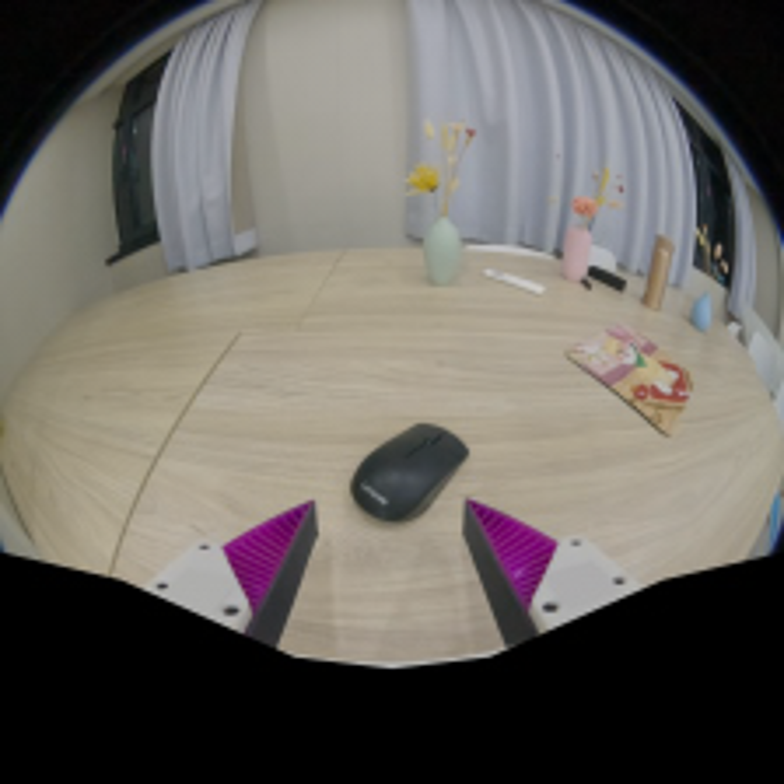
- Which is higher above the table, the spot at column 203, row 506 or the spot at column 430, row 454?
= spot at column 430, row 454
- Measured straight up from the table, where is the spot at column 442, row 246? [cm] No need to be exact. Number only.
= 9
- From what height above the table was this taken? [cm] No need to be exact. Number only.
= 22
